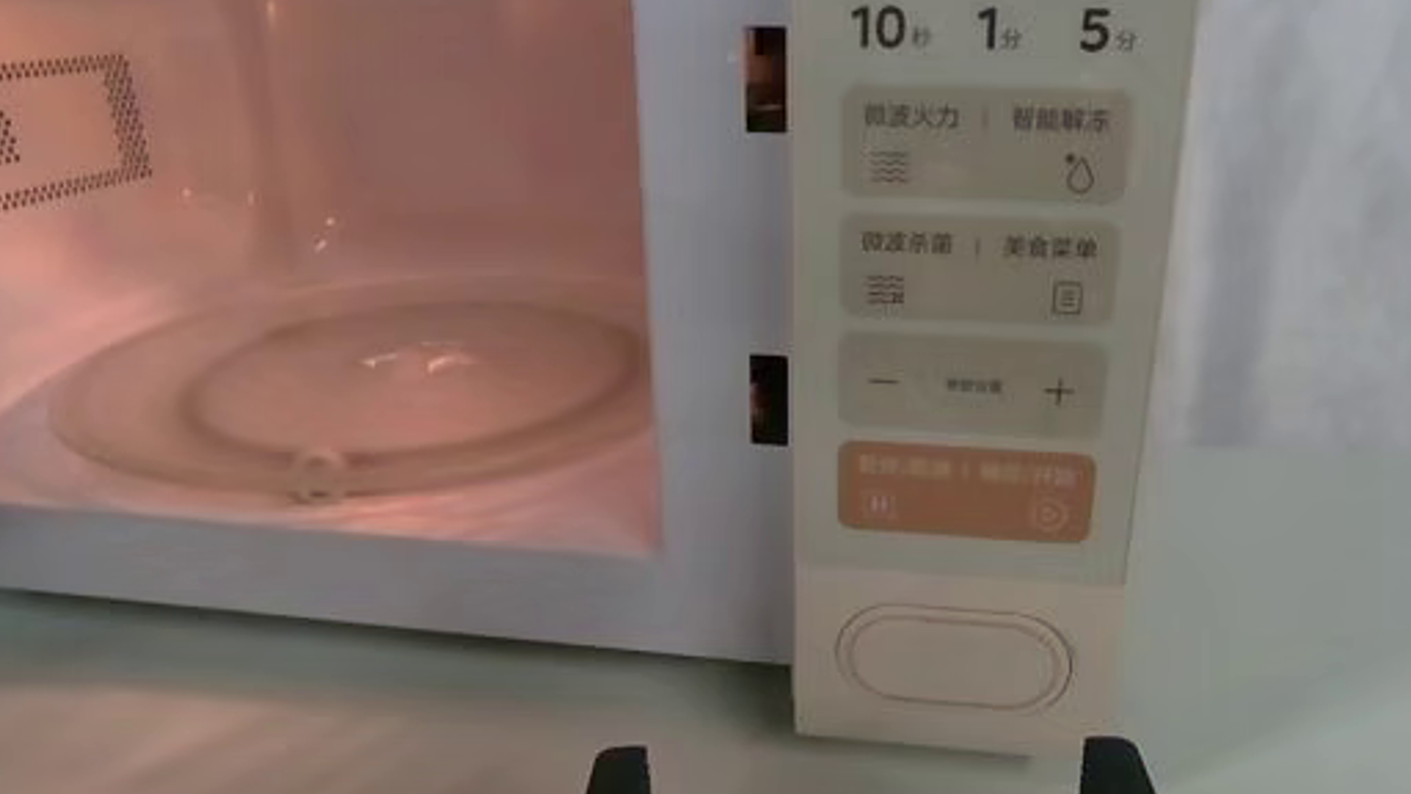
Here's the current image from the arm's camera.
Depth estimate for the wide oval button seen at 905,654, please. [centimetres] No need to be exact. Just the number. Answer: 27
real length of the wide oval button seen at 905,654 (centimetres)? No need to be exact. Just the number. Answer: 6
